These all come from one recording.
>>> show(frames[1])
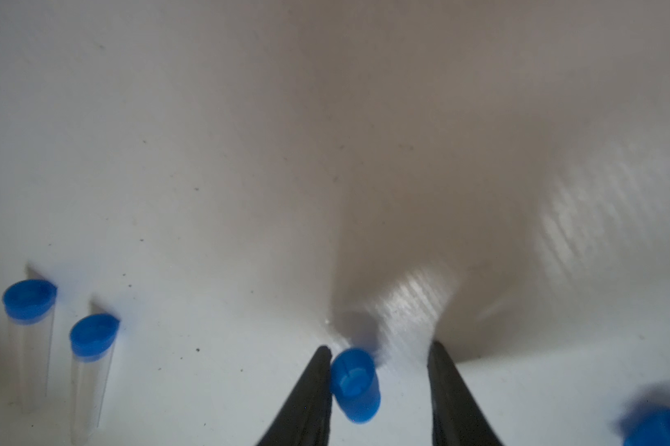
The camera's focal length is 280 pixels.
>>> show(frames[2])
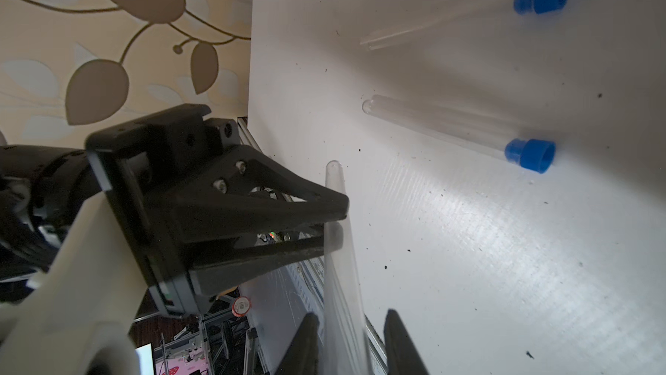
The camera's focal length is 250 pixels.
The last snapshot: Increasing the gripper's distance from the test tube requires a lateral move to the left.
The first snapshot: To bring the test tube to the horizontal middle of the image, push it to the right.
